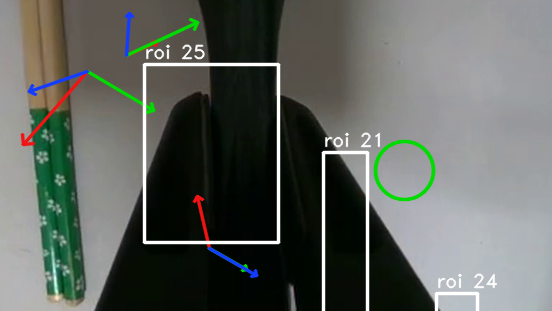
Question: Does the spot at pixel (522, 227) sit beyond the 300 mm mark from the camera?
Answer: no

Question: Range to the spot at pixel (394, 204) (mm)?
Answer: approx. 188 mm

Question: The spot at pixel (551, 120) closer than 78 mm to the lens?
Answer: no

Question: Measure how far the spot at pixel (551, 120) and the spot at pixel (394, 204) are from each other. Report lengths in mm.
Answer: approx. 62 mm

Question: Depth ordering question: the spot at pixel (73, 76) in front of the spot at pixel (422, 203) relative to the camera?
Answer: yes

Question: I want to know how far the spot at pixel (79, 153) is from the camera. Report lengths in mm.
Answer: approx. 171 mm

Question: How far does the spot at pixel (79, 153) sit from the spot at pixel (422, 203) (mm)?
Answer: approx. 133 mm

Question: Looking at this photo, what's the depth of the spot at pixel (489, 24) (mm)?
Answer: approx. 170 mm

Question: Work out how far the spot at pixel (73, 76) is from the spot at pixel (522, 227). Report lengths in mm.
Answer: approx. 178 mm

